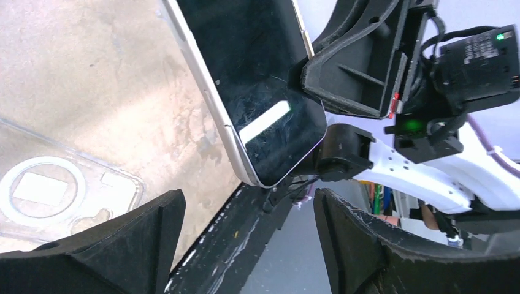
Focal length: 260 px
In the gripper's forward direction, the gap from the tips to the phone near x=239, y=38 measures 0.04 m.
